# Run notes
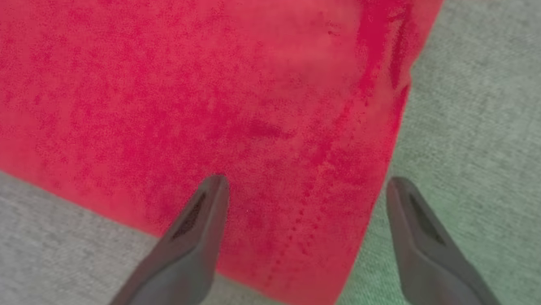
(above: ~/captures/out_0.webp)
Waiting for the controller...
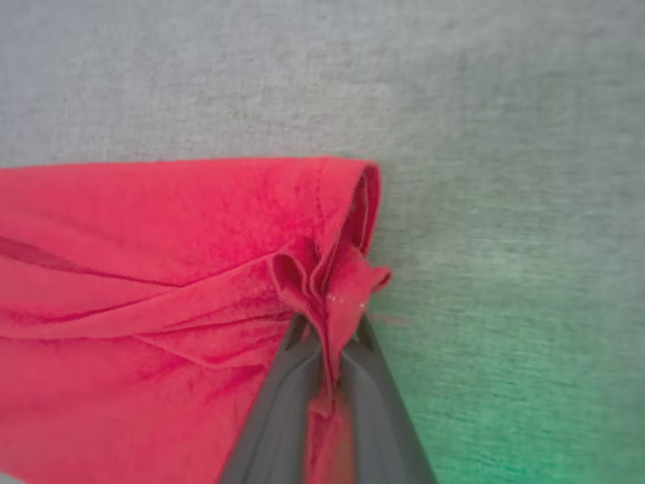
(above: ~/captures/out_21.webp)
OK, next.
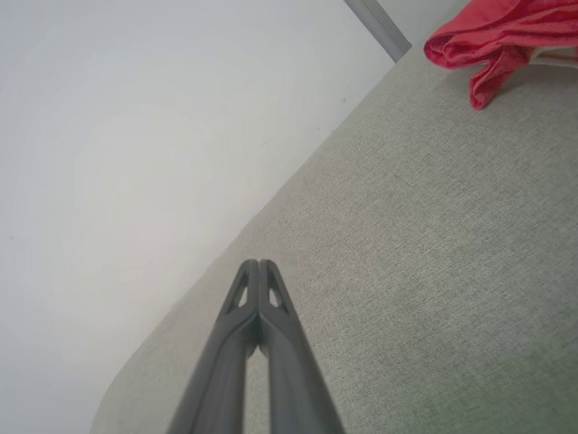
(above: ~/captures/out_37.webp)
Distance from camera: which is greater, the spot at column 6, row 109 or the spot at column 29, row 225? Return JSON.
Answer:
{"estimate": "spot at column 29, row 225"}
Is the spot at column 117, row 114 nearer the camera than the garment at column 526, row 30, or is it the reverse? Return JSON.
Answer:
{"estimate": "garment at column 526, row 30"}
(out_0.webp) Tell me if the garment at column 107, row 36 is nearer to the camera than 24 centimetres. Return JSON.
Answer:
{"estimate": true}
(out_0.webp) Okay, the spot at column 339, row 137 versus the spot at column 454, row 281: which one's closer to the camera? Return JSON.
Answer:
{"estimate": "spot at column 454, row 281"}
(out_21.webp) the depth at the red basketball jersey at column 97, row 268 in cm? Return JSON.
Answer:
{"estimate_cm": 12.3}
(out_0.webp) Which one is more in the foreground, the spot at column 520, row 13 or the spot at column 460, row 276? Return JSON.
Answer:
{"estimate": "spot at column 460, row 276"}
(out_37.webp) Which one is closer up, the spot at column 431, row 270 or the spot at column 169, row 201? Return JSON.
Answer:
{"estimate": "spot at column 431, row 270"}
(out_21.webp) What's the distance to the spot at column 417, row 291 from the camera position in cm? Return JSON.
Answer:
{"estimate_cm": 9.4}
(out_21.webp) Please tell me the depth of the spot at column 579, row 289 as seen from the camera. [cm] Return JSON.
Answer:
{"estimate_cm": 8.4}
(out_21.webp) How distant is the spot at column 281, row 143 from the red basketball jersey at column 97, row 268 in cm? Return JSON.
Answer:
{"estimate_cm": 8.3}
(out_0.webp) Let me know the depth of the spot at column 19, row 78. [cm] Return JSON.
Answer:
{"estimate_cm": 11.7}
